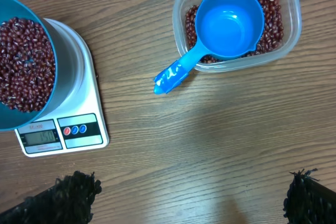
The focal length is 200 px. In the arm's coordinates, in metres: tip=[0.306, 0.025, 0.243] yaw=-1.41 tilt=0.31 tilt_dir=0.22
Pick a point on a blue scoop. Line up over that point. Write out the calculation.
Blue scoop: pixel (226, 28)
Going straight down, the gripper lands at: (196, 114)
Error right in the image ~ 0.041 m
Error up in the image ~ 0.129 m
Image right, in the arm's axes = (cos(yaw), sin(yaw)) = (cos(-1.41), sin(-1.41)) = (0.160, -0.987)
Image up, in the arm's axes = (-sin(yaw), cos(yaw)) = (0.987, 0.160)
Move = error right * image right + error up * image up = 0.041 * (0.160, -0.987) + 0.129 * (0.987, 0.160) = (0.134, -0.020) m
Goal = tip + move = (0.306, 0.025) + (0.134, -0.020) = (0.440, 0.005) m
Length of the move = sqrt(0.134**2 + (-0.020)**2) = 0.135 m
Lined up before the move (within 0.02 m)? 0.135 >= 0.02, so no
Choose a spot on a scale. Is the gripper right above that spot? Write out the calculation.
Scale: pixel (89, 93)
Going straight down, the gripper lands at: (196, 114)
Error right in the image ~ -0.174 m
Error up in the image ~ 0.035 m
Image right, in the arm's axes = (cos(yaw), sin(yaw)) = (cos(-1.41), sin(-1.41)) = (0.160, -0.987)
Image up, in the arm's axes = (-sin(yaw), cos(yaw)) = (0.987, 0.160)
Move = error right * image right + error up * image up = -0.174 * (0.160, -0.987) + 0.035 * (0.987, 0.160) = (0.007, 0.177) m
Goal = tip + move = (0.306, 0.025) + (0.007, 0.177) = (0.313, 0.202) m
Length of the move = sqrt(0.007**2 + 0.177**2) = 0.177 m
Lined up (within 0.02 m)? 0.177 >= 0.02, so no
